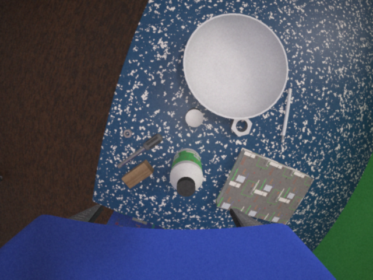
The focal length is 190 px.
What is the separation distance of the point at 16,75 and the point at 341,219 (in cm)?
201.3

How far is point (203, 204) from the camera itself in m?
0.44

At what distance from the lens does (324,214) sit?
17.91 inches

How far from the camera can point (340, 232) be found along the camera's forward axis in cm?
42.8

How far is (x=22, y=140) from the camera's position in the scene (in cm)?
114.3

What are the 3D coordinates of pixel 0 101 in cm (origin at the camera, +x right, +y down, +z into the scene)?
(-155.2, -31.8, 106.1)

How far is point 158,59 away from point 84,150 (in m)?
1.02

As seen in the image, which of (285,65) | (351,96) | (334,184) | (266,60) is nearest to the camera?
(285,65)

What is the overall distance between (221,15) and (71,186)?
1.42 meters

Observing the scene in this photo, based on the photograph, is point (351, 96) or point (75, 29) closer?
point (351, 96)

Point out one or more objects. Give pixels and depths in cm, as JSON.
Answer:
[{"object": "bowl", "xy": [235, 65], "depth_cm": 35.7}, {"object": "nut", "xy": [242, 130], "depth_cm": 38.2}, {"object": "block", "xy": [137, 174], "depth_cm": 40.1}, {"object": "bottle", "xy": [186, 172], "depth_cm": 31.4}, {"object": "pen", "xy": [286, 113], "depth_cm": 37.6}, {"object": "cylinder", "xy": [194, 117], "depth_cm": 35.6}]

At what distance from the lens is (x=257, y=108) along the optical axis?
0.34m

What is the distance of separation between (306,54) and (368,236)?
0.52 m

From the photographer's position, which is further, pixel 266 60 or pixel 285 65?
pixel 266 60

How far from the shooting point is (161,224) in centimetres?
46.1

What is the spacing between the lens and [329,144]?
399 millimetres

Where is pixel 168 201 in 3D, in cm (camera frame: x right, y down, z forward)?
(-4.2, 14.5, 44.2)

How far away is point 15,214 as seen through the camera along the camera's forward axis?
135.7 centimetres
